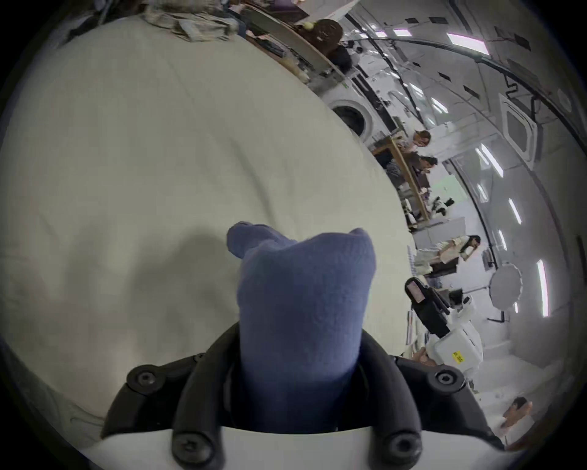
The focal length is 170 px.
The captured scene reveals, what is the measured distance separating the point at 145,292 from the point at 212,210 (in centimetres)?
11.8

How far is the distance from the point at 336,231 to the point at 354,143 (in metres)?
0.633

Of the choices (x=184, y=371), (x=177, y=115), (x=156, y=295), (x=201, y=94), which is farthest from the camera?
(x=201, y=94)

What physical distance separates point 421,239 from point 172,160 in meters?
5.519

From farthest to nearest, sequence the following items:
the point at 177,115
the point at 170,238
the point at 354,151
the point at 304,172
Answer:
the point at 354,151
the point at 304,172
the point at 177,115
the point at 170,238

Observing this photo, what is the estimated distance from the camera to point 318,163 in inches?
15.79

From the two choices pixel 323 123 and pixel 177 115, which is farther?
pixel 323 123

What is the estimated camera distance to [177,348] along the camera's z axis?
120mm

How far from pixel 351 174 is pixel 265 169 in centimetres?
37.7

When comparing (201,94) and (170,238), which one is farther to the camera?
(201,94)

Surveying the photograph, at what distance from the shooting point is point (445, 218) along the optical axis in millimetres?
3449

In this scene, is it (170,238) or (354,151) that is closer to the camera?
(170,238)

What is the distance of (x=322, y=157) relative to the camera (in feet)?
1.405

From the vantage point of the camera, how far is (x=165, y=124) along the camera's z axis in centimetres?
15.8

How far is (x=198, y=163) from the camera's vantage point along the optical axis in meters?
0.187

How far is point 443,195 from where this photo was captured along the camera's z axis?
349.1 centimetres

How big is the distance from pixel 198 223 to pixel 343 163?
49.5cm

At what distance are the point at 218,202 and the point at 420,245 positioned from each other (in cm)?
554.1

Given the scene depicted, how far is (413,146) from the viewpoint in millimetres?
1809

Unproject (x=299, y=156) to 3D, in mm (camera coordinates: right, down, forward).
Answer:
(12, -171, 352)

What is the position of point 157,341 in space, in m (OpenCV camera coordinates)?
(-0.127, 0.099, 0.109)

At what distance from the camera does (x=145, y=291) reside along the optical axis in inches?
4.63

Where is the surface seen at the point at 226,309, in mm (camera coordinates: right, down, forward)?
(-73, 80, 168)
